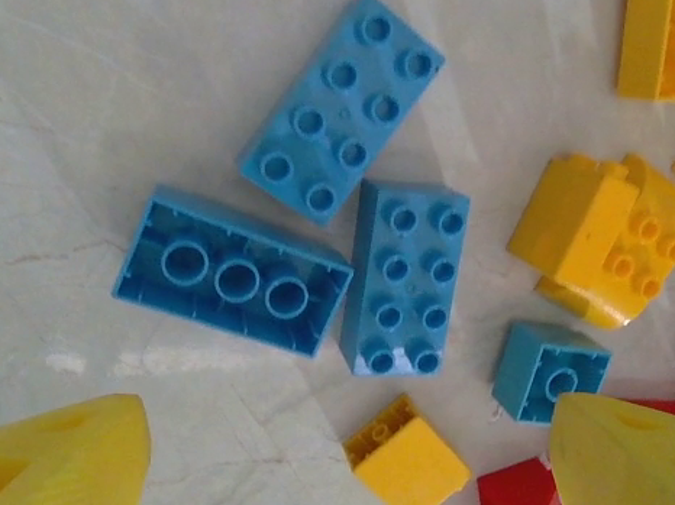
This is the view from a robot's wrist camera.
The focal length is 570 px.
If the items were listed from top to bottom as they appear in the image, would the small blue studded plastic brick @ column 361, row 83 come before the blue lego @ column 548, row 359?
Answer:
yes
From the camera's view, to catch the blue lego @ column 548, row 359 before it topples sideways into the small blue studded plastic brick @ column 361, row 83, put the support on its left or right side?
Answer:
left
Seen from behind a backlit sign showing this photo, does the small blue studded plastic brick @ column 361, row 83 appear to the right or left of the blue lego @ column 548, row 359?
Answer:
right
